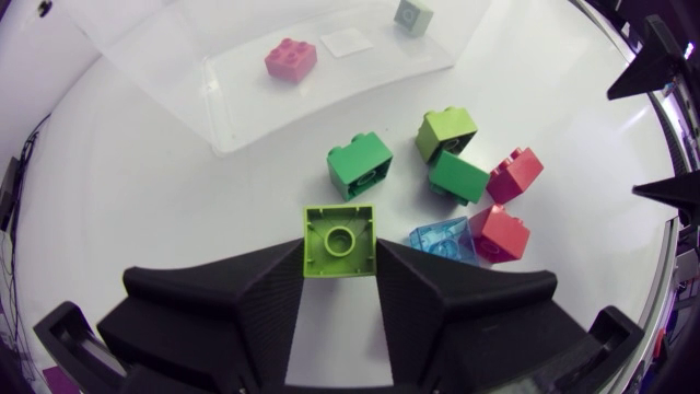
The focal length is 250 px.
[INFO] distance camera to the lime green duplo brick located at column 339, row 234: 4.2 inches
[INFO] the spot at column 278, row 77 z distance from camera: 5.4 inches
[INFO] depth to the spot at column 385, row 301: 3.3 inches
[INFO] the spot at column 342, row 302 z distance from camera: 5.2 inches
[INFO] the spot at column 167, row 244 camera depth: 5.8 inches
[INFO] farther from viewpoint the spot at column 315, row 379 vs the spot at column 413, row 142: the spot at column 413, row 142
[INFO] the spot at column 261, row 68 depth estimate: 5.1 inches
